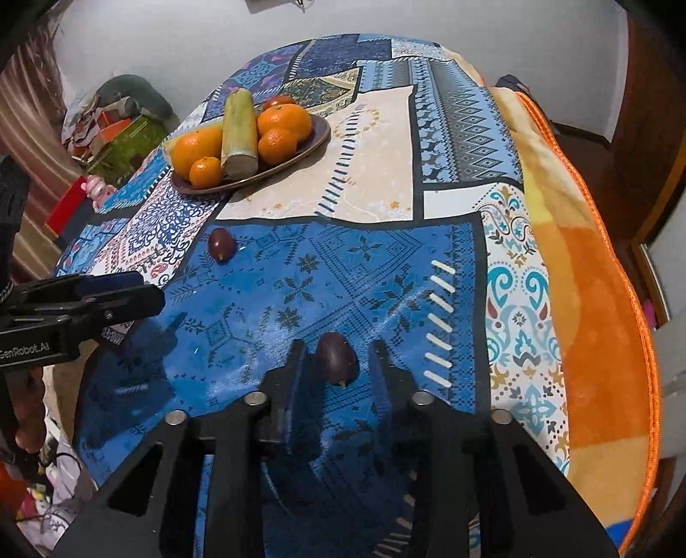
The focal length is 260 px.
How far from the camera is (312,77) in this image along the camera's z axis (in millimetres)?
400

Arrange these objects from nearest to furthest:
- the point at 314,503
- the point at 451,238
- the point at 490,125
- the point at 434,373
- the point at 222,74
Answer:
the point at 314,503
the point at 434,373
the point at 451,238
the point at 490,125
the point at 222,74

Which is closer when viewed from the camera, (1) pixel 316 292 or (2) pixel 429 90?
(1) pixel 316 292

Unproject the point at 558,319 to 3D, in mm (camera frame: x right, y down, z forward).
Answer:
(124, 19, 107)

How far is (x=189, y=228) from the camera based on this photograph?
8.29 inches

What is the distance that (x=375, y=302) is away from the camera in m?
0.139

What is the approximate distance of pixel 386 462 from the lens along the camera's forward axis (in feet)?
0.272

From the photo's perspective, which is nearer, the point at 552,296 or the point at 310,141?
the point at 552,296

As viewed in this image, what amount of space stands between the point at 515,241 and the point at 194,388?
0.667 ft

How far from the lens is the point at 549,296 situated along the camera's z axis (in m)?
0.114

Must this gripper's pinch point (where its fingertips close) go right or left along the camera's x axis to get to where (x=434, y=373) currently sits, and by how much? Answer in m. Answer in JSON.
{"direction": "right", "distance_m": 0.045}

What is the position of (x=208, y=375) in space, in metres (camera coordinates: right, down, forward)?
(-0.070, 0.050, 0.128)

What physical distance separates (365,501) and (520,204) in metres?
0.191

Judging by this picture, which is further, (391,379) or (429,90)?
(429,90)

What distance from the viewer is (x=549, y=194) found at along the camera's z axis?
145mm

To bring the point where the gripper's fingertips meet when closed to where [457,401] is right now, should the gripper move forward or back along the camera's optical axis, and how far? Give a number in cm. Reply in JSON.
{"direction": "back", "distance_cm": 3.1}

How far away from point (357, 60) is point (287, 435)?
57.8cm

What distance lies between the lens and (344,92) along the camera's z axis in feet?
1.130

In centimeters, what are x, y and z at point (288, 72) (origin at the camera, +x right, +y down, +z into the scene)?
(-9.9, -44.9, 42.3)

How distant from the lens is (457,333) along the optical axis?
0.394ft

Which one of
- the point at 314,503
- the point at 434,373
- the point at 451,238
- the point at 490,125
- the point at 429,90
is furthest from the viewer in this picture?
the point at 429,90

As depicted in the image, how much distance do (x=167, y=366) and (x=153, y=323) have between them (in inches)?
1.48

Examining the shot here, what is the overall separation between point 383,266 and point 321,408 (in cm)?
8.5

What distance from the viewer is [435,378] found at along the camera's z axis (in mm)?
110

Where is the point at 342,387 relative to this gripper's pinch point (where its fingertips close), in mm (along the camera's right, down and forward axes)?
(2, 10, -15)

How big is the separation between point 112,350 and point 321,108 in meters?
0.392

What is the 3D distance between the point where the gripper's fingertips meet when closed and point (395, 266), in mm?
60
